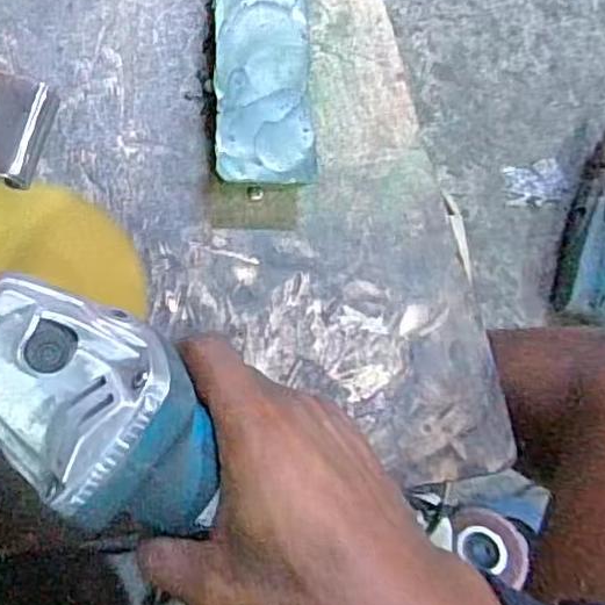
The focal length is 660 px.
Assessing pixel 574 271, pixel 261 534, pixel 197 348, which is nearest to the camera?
pixel 261 534

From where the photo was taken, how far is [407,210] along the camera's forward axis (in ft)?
1.517

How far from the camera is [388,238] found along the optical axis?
457 millimetres

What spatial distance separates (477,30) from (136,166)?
744 mm

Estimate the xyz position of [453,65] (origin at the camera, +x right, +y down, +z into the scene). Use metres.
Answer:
(0.209, -0.347, 0.976)

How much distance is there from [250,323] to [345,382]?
68mm

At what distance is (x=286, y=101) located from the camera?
419mm

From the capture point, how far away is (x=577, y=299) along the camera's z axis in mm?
926

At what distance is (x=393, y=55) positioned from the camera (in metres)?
0.473

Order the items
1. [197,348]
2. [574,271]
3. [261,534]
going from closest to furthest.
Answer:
[261,534]
[197,348]
[574,271]

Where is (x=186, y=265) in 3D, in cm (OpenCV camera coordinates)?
(-7.7, -2.5, 42.5)

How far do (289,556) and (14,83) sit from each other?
0.198 m

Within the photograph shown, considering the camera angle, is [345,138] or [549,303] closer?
[345,138]

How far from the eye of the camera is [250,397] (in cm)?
26.7

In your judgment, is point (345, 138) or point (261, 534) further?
point (345, 138)

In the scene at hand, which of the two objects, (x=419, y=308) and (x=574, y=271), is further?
(x=574, y=271)

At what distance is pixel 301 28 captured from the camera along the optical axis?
0.426m

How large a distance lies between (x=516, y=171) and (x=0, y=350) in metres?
0.859

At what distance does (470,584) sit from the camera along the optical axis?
289 mm

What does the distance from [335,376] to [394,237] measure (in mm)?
100

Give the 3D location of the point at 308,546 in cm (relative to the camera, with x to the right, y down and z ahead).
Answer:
(-0.2, 8.4, 25.7)

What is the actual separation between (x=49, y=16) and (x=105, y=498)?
0.342 meters

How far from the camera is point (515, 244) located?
0.967m
